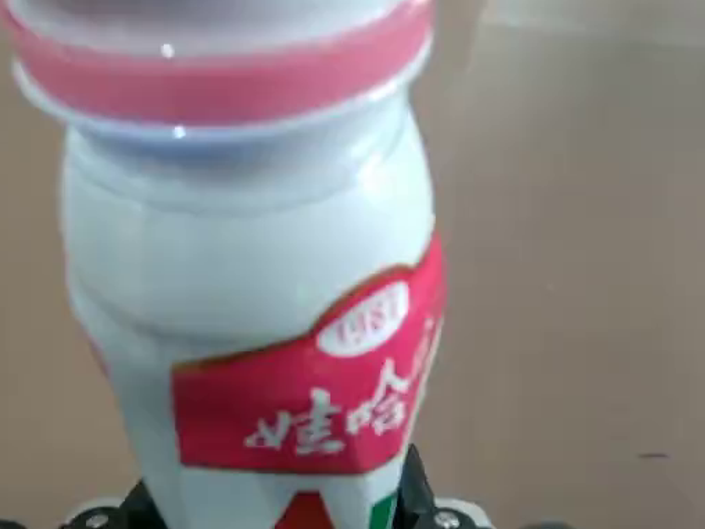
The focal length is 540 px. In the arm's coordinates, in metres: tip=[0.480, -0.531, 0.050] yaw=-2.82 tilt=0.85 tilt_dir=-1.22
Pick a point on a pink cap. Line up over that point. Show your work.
Pink cap: at (222, 84)
Spot straight below the gripper: (305, 526)
Gap right in the picture ≈ 0.006 m (measured parallel to the ground, though from here the point appears left of the landing spot)
Gap up in the picture ≈ -0.022 m (measured parallel to the ground, though from here the point appears above the landing spot)
Picture right, in the arm's axes = (cos(yaw), sin(yaw)) = (cos(-2.82), sin(-2.82)) = (-0.949, -0.316)
Picture up, in the arm's axes = (-sin(yaw), cos(yaw)) = (0.316, -0.949)
Move = gap right · picture right + gap up · picture up = 0.006 · (-0.949, -0.316) + (-0.022) · (0.316, -0.949) = (-0.013, 0.019) m
Goal = tip + move = (0.480, -0.531) + (-0.013, 0.019) = (0.467, -0.512) m
Length of the move = √((-0.013)² + 0.019²) = 0.023 m
Lined up before moving (within 0.02 m)? 0.023 ≥ 0.02, so no
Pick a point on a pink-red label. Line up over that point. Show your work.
Pink-red label: at (318, 393)
Spot straight below the gripper: (305, 526)
Gap right in the picture ≈ 0.013 m
Gap up in the picture ≈ -0.032 m (measured parallel to the ground, though from here the point appears above the landing spot)
Picture right, in the arm's axes = (cos(yaw), sin(yaw)) = (cos(-2.82), sin(-2.82)) = (-0.949, -0.316)
Picture up, in the arm's axes = (-sin(yaw), cos(yaw)) = (0.316, -0.949)
Move = gap right · picture right + gap up · picture up = 0.013 · (-0.949, -0.316) + (-0.032) · (0.316, -0.949) = (-0.022, 0.026) m
Goal = tip + move = (0.480, -0.531) + (-0.022, 0.026) = (0.458, -0.505) m
Length of the move = √((-0.022)² + 0.026²) = 0.034 m
Lined up before moving (within 0.02 m)? 0.034 ≥ 0.02, so no
